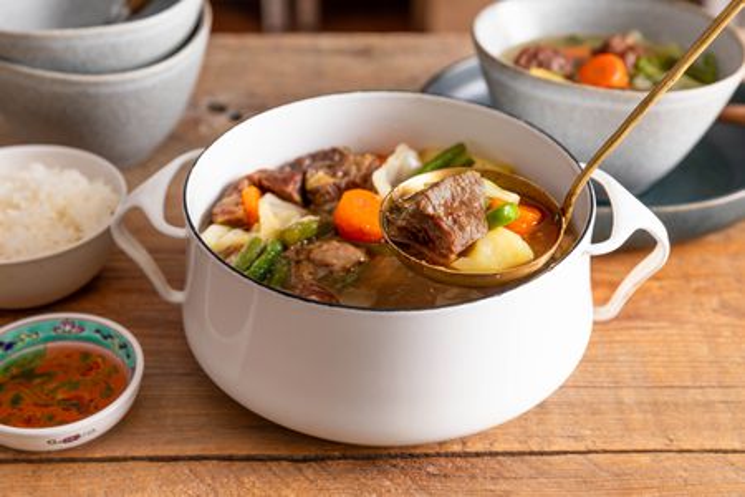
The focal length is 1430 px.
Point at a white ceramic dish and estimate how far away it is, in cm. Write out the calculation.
Position in the image: (386, 347)
Edges: (118, 242), (624, 302)
Span in pixels = √((624 − 118)² + (302 − 242)²) = 510 px
Physical span ≈ 25.2 cm
Depth = focal length × physical span / span in pixels = 1430 × 25.2 / 510 = 70.7 cm
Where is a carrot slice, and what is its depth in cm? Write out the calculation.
Position in the image: (360, 216)
Edges: (353, 189), (365, 242)
Span in pixels = √((365 − 353)² + (242 − 189)²) = 54 px
Physical span ≈ 3.0 cm
Depth = focal length × physical span / span in pixels = 1430 × 3.0 / 54 = 79.4 cm
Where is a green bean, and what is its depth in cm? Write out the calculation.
Position in the image: (442, 159)
Edges: (418, 173), (464, 146)
Span in pixels = √((464 − 418)² + (173 − 146)²) = 53 px
Physical span ≈ 3.1 cm
Depth = focal length × physical span / span in pixels = 1430 × 3.1 / 53 = 83.6 cm
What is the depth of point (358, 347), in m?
0.679
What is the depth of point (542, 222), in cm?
78.0
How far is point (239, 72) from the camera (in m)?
1.096
